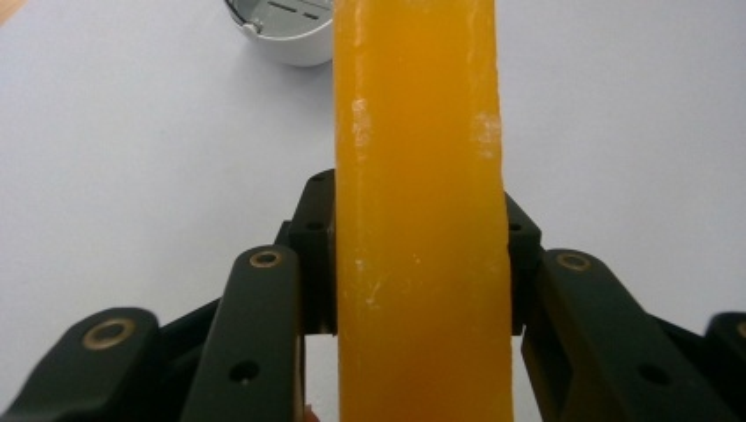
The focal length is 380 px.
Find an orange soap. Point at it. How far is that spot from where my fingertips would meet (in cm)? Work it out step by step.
Where the fingertips would meet: pixel (390, 194), depth ≈ 10.8 cm
Orange soap: pixel (423, 266), depth ≈ 7.4 cm
Ahead = object depth − fingertip depth = 7.4 − 10.8 = -3.4 cm
Right of the fingertips ≈ 0.5 cm
Down from the fingertips ≈ 1.5 cm
Total distance = √(ahead² + right² + down²) = √((-3.4)² + 0.5² + 1.5²) = 3.7 cm
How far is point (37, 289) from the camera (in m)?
0.227
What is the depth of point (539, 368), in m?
0.075
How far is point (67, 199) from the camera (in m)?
0.241
